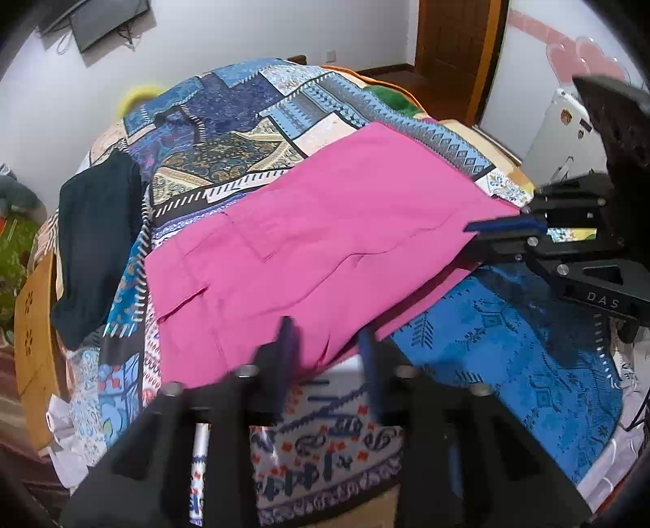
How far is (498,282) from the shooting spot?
0.15 metres

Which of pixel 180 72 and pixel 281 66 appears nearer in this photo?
pixel 281 66

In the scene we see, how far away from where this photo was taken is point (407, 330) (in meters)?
0.13

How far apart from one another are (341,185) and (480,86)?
1259mm

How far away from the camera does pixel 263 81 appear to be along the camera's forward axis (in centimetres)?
46.3

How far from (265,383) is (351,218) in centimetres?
15.8

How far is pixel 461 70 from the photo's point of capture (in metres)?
1.29

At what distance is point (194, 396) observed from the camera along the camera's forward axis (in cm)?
6.6

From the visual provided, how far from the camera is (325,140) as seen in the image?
36.3cm

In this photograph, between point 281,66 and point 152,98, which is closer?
point 281,66

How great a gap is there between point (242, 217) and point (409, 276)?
15.6 centimetres

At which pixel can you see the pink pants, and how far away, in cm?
(325,243), 18.4 cm

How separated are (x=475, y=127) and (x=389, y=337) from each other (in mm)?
1475

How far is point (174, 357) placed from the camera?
0.13 metres

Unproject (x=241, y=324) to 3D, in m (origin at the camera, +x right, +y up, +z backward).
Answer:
(-0.051, -0.038, -0.143)

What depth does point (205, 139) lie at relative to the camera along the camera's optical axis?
1.367 ft

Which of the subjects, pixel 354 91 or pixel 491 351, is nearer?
pixel 491 351

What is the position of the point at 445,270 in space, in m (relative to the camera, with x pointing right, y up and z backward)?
(0.080, -0.006, -0.154)
